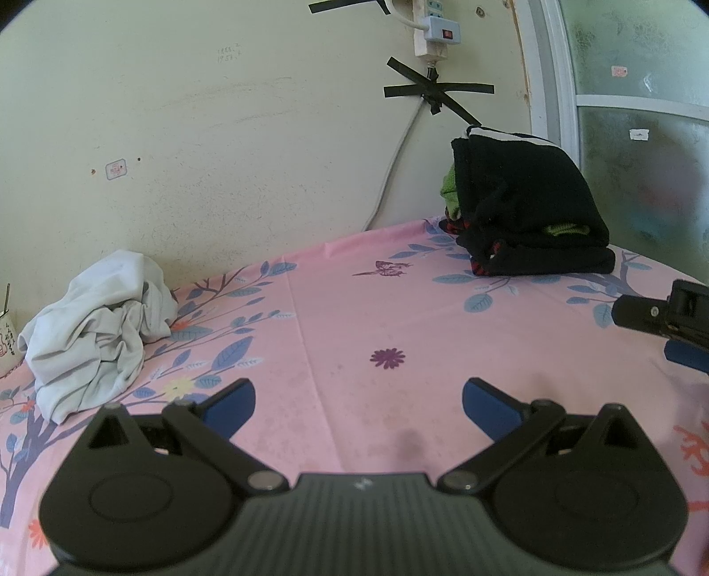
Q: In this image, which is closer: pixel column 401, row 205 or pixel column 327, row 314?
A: pixel column 327, row 314
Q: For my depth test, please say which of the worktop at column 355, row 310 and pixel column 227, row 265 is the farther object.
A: pixel column 227, row 265
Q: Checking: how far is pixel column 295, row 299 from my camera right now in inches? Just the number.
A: 14.6
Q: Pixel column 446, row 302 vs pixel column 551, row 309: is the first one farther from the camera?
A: Yep.
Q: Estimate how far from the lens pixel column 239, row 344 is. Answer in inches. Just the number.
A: 11.3
